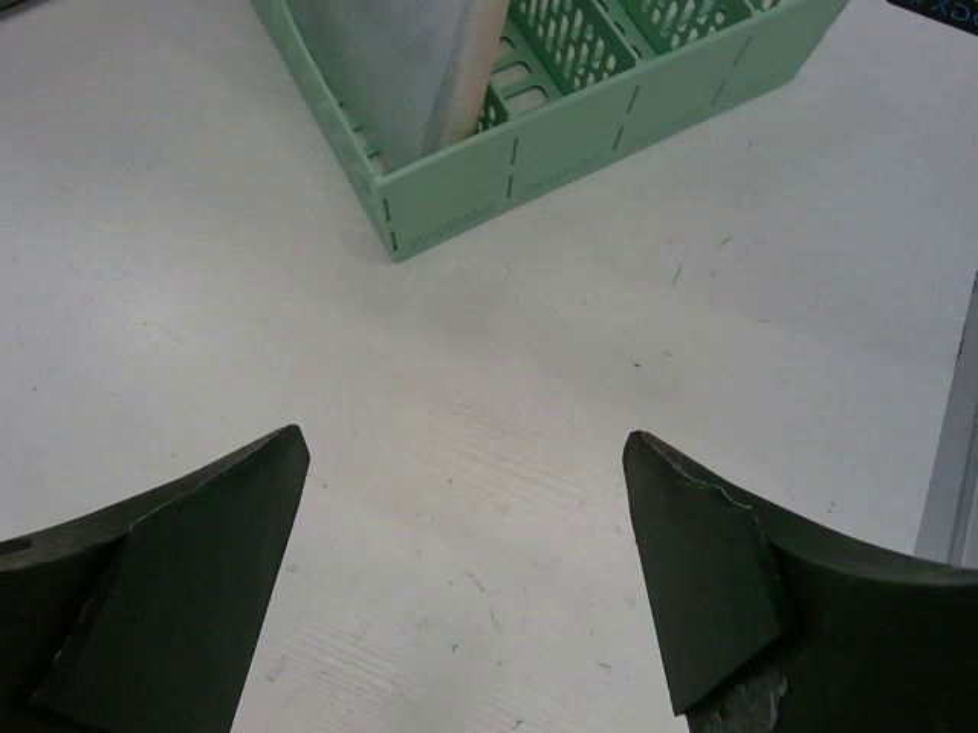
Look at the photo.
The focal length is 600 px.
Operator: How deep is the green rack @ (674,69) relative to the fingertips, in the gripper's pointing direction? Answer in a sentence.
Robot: To be level with the green rack, the gripper must still advance 0.269 metres.
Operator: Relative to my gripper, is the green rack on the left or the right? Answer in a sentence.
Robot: With respect to the fingers, the green rack is located on the right.
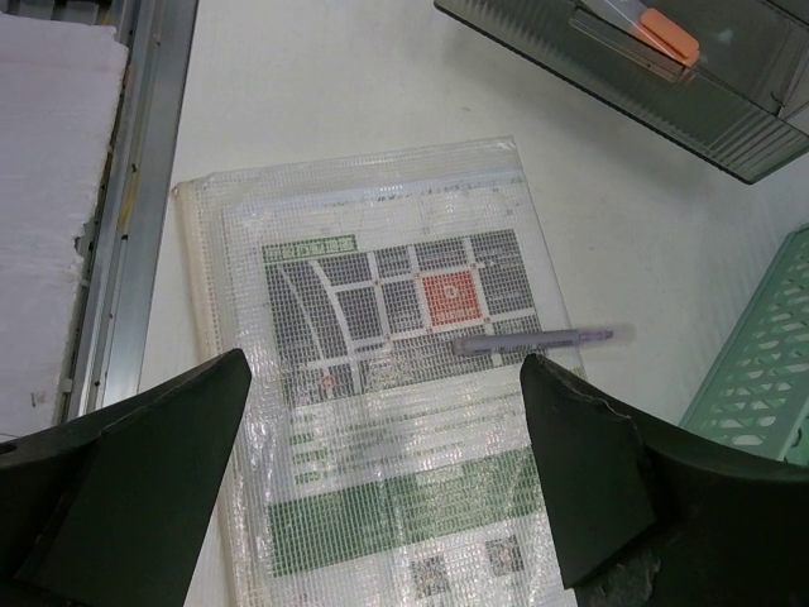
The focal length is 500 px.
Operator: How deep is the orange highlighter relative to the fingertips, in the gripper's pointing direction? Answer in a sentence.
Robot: To be level with the orange highlighter, the gripper must still advance 0.255 metres.
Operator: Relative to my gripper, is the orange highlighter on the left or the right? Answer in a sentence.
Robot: With respect to the fingers, the orange highlighter is located on the right.
